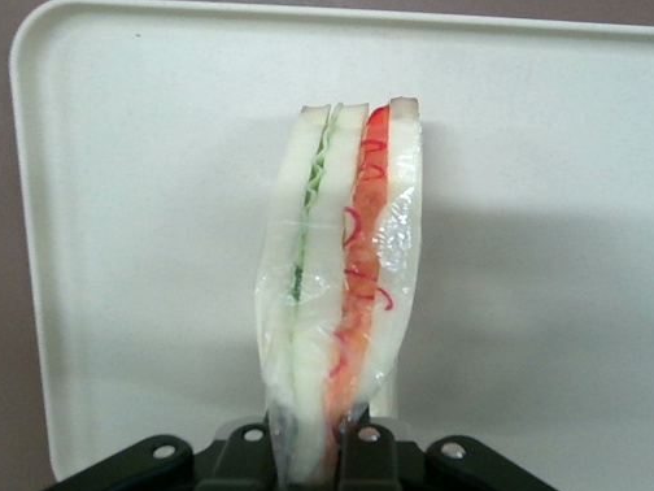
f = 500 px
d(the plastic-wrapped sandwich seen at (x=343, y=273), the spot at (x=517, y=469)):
6.3cm
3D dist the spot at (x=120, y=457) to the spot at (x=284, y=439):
3.6cm
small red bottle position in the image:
not found
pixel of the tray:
(x=593, y=240)
